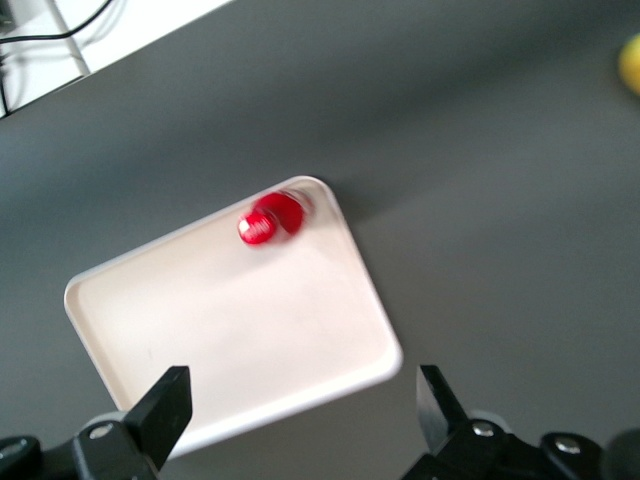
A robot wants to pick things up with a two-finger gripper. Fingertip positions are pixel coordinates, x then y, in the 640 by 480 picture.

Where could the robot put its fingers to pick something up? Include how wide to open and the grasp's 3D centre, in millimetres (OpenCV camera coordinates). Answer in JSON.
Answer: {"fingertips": [[264, 188], [283, 249]], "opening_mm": 58, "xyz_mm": [-46, -19, 351]}

